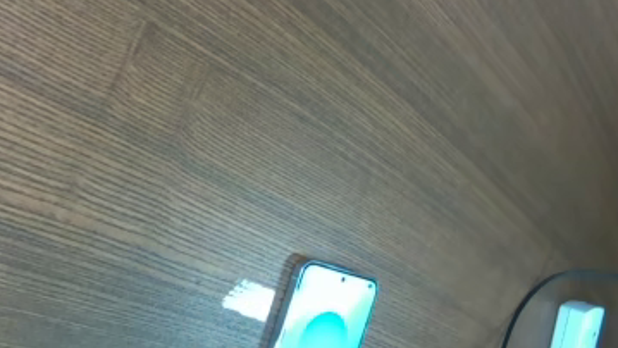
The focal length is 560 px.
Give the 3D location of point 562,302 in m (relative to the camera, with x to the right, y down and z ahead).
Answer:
(0.246, 0.127, 0.569)

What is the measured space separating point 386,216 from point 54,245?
214 millimetres

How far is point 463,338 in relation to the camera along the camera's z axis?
45.4cm

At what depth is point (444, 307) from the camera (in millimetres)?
429

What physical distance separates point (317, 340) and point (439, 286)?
0.13 m

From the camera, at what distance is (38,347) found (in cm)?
22.0

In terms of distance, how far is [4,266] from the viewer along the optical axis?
20.8 cm

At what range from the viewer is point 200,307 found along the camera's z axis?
0.906 ft

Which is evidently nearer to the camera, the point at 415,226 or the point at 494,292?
the point at 415,226

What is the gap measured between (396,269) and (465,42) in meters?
0.16

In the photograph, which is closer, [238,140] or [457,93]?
[238,140]

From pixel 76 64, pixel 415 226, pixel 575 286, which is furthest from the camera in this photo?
pixel 575 286

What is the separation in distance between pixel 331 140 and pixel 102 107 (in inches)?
5.43

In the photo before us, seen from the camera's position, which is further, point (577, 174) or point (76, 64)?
point (577, 174)

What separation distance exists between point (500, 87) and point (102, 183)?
0.32m

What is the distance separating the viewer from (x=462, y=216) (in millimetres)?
429

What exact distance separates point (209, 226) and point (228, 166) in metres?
0.03

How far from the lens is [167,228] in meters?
0.26

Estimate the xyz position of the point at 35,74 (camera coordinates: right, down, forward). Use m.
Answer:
(-0.107, -0.039, 0.211)

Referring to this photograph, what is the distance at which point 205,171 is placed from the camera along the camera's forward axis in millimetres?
270

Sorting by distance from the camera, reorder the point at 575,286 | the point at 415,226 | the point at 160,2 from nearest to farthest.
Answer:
1. the point at 160,2
2. the point at 415,226
3. the point at 575,286

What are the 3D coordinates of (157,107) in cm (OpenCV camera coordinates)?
(-6.9, -3.0, 24.9)

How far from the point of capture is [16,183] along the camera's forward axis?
0.686ft
